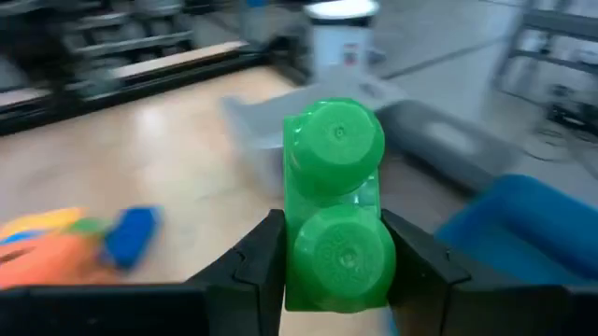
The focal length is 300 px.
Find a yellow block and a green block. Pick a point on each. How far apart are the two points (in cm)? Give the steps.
Yellow block: pixel (52, 220), depth: about 30.6 cm
Green block: pixel (339, 241), depth: about 7.6 cm
Offset in the image plane: about 26.4 cm
Depth offset = 30.6 - 7.6 = 23.0 cm
Total distance = sqrt(offset in the image plane^2 + depth offset^2) = sqrt(26.4^2 + 23.0^2) = 35.0 cm
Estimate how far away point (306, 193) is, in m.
0.093
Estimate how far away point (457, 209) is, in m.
0.329
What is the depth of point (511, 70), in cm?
249.0
